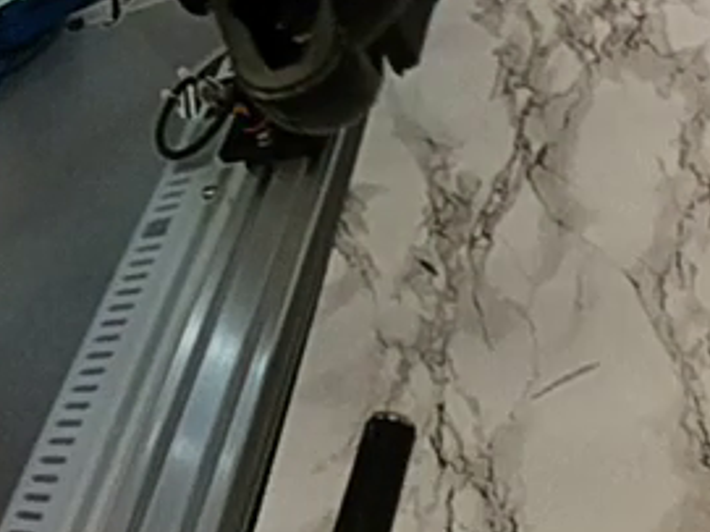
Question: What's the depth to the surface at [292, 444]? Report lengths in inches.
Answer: 14.8 inches

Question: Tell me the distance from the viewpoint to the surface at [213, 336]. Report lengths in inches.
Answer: 17.5 inches

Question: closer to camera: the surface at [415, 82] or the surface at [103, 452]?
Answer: the surface at [103, 452]

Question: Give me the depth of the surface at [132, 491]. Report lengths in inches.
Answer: 15.6 inches

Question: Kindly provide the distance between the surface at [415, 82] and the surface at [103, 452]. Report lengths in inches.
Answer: 10.7 inches

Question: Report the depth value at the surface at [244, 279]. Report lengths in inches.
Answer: 18.3 inches

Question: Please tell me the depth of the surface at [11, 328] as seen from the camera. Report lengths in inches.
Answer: 20.5 inches

